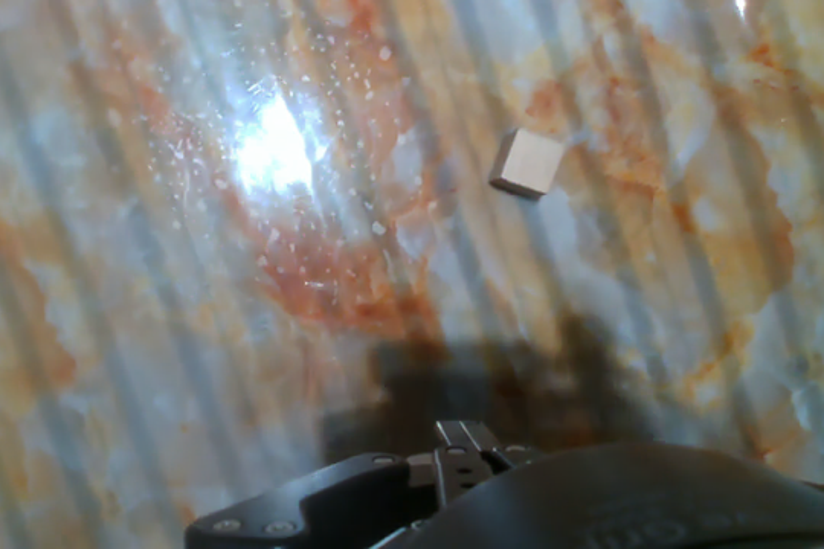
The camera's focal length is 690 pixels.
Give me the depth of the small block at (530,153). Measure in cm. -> about 39.7 cm
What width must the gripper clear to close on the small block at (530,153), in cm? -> about 3.3 cm
